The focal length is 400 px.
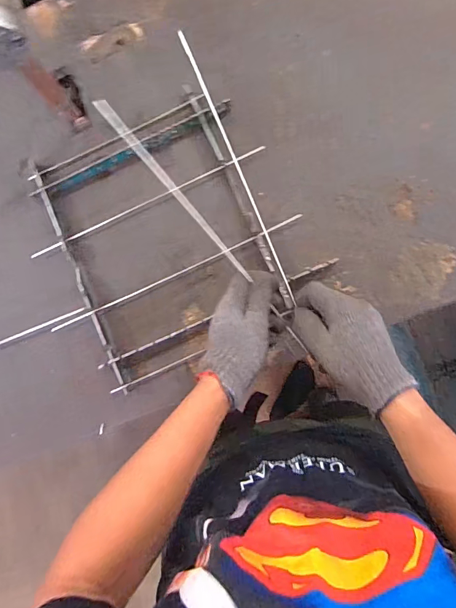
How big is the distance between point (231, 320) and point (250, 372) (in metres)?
0.06

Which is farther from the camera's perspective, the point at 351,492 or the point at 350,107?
the point at 350,107

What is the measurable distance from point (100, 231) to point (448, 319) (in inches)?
40.69

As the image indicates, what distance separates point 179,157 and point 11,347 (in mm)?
377

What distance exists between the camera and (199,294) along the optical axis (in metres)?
0.58

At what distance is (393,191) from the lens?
0.56 m

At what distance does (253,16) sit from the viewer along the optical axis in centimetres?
59.7

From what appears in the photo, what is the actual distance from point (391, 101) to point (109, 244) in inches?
18.21

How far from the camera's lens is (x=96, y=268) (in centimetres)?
59.4

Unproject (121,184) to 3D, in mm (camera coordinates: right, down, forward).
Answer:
(-161, -180, 609)

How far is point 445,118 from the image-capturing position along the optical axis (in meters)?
0.56

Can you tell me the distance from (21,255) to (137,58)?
0.34 m

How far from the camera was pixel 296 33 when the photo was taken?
23.45 inches

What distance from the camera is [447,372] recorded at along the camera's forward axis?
1152 millimetres

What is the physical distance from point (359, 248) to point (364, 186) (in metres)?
0.09

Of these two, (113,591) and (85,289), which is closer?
(113,591)

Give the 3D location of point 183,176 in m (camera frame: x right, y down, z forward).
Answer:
(-0.066, -0.189, 0.595)

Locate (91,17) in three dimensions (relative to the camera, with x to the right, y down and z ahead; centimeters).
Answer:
(-21.2, -44.6, 62.9)

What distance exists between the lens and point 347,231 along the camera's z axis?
56.9cm

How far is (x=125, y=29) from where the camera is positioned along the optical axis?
615 millimetres
